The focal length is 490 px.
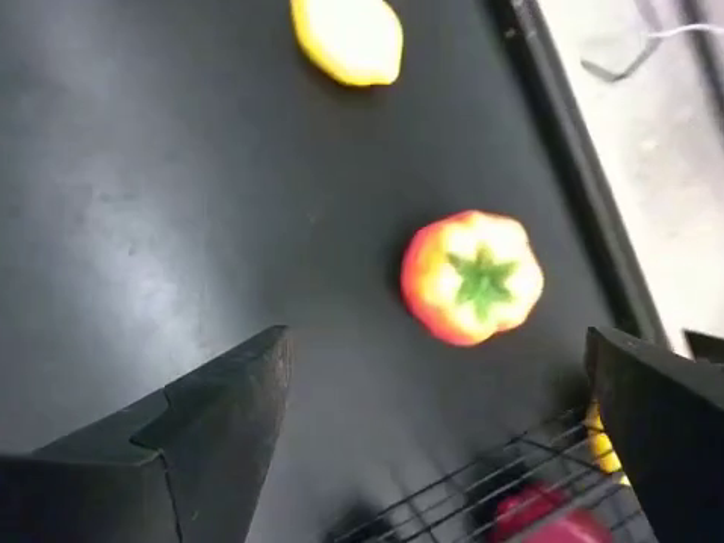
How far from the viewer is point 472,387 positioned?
1.102 feet

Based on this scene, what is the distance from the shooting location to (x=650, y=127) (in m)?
1.287

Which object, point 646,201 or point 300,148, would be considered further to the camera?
point 646,201

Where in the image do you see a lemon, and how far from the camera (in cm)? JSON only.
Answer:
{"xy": [349, 37], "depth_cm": 27.4}

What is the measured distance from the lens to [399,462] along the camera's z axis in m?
0.328

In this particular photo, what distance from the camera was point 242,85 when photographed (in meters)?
0.305

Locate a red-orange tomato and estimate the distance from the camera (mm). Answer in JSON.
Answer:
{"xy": [473, 279], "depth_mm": 269}

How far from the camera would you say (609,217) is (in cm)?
33.2

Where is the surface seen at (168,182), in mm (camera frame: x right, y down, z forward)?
(-112, -52, 299)

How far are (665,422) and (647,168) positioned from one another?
145.1 centimetres

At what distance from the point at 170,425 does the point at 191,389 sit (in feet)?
0.037

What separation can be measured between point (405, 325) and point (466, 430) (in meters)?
0.085

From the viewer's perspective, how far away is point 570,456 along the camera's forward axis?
34.8 cm

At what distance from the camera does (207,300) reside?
0.305m

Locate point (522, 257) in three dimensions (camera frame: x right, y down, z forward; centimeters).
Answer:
(9.1, -0.8, 27.3)

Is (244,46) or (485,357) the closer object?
(244,46)

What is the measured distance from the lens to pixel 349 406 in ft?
1.053

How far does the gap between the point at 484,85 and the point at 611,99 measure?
3.790ft

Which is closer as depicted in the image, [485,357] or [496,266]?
[496,266]
